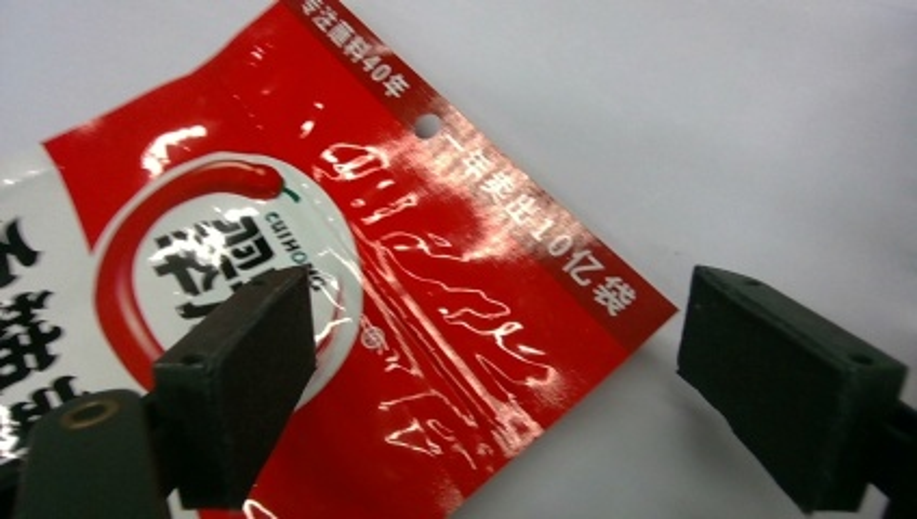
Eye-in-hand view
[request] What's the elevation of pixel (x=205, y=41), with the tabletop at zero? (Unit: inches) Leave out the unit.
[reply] 0.0
